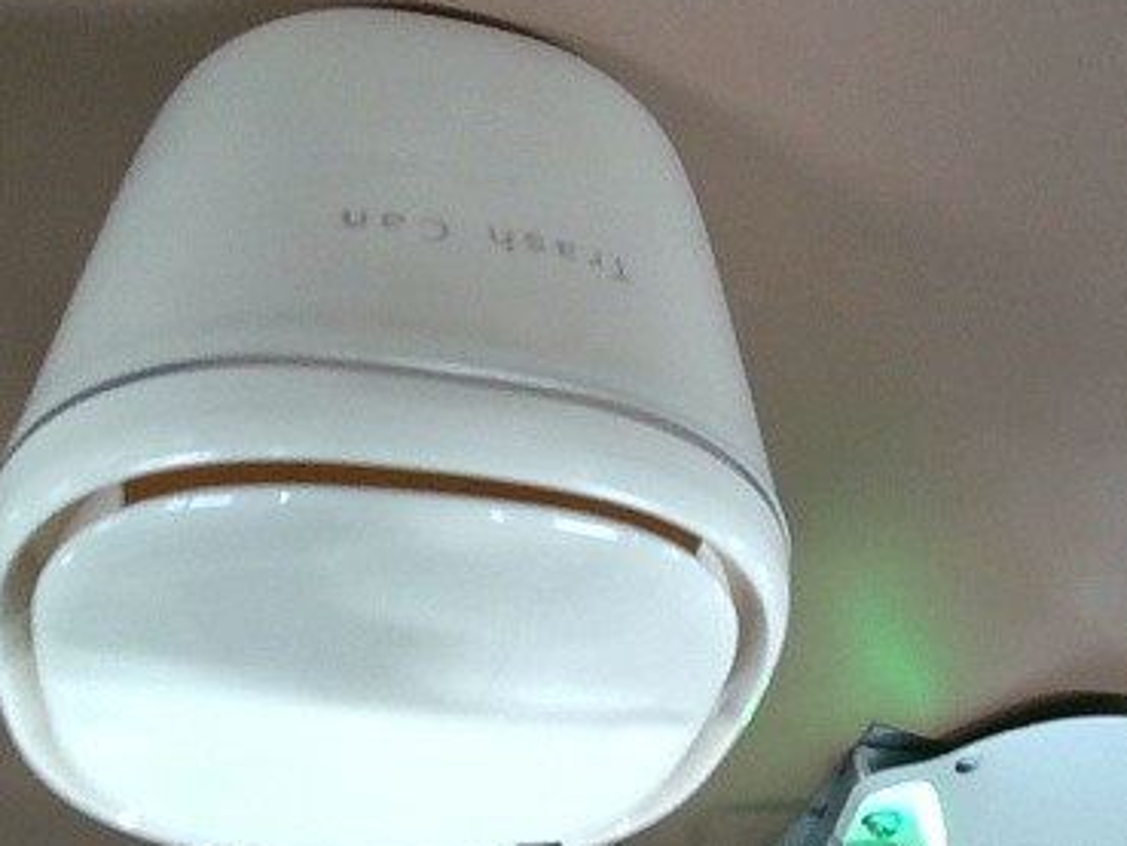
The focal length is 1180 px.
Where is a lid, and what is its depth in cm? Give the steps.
Position in the image: (325, 673)
Edge pixels: (34, 659), (721, 692)
Apparent size = √((721 - 34)² + (692 - 659)²) = 688 px
Physical size ≈ 10.7 cm
Distance from the camera = focal length × physical size / apparent size = 1180 × 10.7 / 688 = 18.4 cm
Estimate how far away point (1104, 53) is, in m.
0.265
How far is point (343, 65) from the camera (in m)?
0.217
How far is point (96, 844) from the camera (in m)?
0.504
